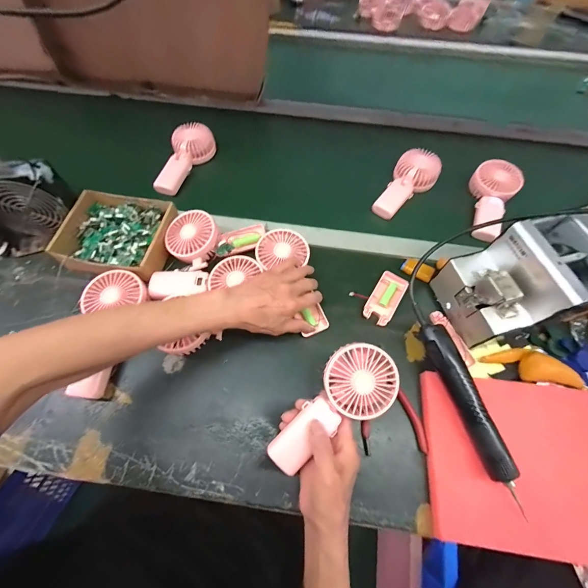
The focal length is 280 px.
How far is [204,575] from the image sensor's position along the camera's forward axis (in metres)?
0.365

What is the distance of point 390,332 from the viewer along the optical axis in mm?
458

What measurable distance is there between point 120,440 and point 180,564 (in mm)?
175

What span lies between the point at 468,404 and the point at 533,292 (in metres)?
0.170

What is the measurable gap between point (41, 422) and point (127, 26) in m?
0.855

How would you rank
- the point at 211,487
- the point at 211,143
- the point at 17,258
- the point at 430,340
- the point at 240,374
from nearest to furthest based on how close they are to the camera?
the point at 211,487 < the point at 430,340 < the point at 240,374 < the point at 17,258 < the point at 211,143

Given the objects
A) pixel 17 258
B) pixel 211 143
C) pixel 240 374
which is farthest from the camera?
pixel 211 143

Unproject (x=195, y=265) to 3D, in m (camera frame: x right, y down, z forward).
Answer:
(-0.162, -0.047, 0.467)

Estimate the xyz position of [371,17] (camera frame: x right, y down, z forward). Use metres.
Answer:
(0.235, -0.835, 0.861)

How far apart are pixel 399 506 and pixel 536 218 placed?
415 mm

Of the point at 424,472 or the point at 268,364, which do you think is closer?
the point at 424,472

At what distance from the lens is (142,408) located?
0.397 meters

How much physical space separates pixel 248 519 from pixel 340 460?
18.3 cm

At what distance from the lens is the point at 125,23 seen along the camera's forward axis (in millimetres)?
662

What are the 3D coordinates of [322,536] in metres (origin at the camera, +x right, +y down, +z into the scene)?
(0.030, 0.257, 0.302)

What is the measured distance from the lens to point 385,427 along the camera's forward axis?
0.396m

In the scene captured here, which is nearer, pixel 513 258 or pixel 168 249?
pixel 513 258

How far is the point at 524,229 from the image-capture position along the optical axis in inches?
14.59

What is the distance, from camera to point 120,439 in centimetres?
37.9

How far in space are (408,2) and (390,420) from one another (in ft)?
3.955

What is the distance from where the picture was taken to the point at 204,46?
69.2cm

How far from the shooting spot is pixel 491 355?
42.7 cm
